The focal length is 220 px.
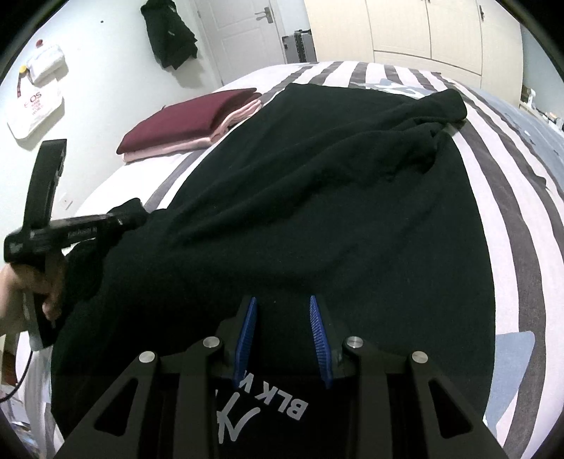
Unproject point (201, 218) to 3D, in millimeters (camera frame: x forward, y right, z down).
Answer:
(163, -64, -21)

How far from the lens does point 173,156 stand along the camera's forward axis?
0.31 meters

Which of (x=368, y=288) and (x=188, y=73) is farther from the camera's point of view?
(x=188, y=73)

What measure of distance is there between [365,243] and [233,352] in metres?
0.10

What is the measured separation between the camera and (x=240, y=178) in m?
0.17

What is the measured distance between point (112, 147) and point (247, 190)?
1.67 m

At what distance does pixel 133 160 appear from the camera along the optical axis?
0.38m

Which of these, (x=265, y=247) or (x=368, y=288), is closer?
(x=368, y=288)

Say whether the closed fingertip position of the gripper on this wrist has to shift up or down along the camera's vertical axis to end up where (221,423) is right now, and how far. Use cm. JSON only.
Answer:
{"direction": "down", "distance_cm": 5.5}

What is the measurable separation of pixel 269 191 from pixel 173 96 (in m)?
2.06

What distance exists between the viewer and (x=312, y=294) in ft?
0.39

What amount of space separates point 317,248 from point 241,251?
1.90 inches

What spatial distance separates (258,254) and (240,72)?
2.35m

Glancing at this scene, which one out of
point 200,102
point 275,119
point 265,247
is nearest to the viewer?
point 265,247

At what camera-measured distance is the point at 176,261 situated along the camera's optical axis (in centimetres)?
13.7

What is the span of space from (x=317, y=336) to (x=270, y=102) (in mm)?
377

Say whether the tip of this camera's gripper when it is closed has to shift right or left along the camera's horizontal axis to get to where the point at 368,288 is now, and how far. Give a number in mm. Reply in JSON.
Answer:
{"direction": "right", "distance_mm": 45}

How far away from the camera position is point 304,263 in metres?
0.13

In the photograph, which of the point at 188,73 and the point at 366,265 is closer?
the point at 366,265

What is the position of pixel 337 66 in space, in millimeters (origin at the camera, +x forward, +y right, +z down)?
(545, 189, -609)

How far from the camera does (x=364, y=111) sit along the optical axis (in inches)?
9.80

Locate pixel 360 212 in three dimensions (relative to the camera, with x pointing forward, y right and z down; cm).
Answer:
(14.0, 5.3, -2.2)

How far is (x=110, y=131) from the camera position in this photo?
1042mm

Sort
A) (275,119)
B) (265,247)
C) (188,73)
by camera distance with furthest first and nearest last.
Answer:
(188,73), (275,119), (265,247)

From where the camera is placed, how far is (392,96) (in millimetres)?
286

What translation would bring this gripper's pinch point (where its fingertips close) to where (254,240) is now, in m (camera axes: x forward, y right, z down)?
(0.015, -0.020, -0.040)

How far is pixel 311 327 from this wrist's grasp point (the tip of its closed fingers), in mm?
29
